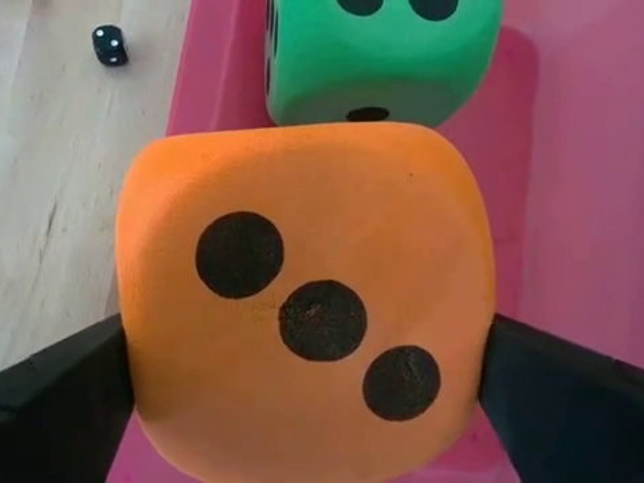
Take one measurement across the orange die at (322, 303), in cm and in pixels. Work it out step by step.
Real span ≈ 7.5 cm
Opposite edges: (122, 314), (494, 295)
Span in the image = sqrt((494 - 122)^2 + (314 - 295)^2) = 372 px
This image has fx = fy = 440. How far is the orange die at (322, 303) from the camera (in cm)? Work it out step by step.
Depth = focal length * real span / span in the image = 440 * 7.5 / 372 = 8.9 cm
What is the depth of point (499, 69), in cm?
23.1
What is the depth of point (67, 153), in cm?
20.9
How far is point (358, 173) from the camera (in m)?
0.081
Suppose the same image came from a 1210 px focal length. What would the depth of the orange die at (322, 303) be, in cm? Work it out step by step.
Depth = focal length * real span / span in the image = 1210 * 7.5 / 372 = 24.4 cm
